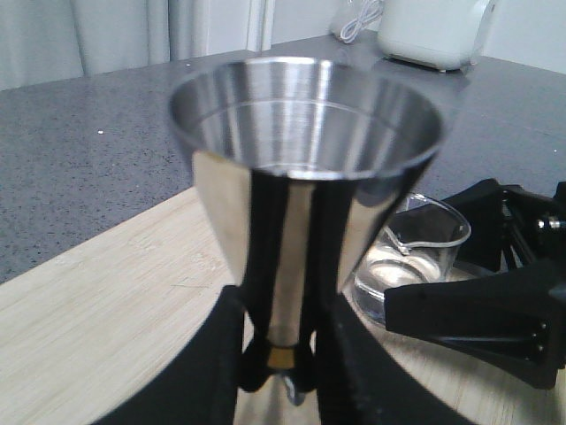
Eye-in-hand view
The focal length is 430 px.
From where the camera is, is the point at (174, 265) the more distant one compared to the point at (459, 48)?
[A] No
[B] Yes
[A] No
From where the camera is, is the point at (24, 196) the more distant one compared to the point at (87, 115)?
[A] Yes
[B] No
[B] No
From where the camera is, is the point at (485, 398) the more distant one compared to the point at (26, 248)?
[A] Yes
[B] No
[B] No
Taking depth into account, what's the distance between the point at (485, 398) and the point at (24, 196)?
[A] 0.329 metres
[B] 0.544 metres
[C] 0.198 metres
[A] 0.329 metres
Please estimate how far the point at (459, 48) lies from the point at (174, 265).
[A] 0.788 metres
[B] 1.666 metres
[A] 0.788 metres
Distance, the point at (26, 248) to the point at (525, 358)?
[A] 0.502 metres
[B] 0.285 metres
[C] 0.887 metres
[B] 0.285 metres
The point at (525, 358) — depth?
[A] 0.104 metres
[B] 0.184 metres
[B] 0.184 metres
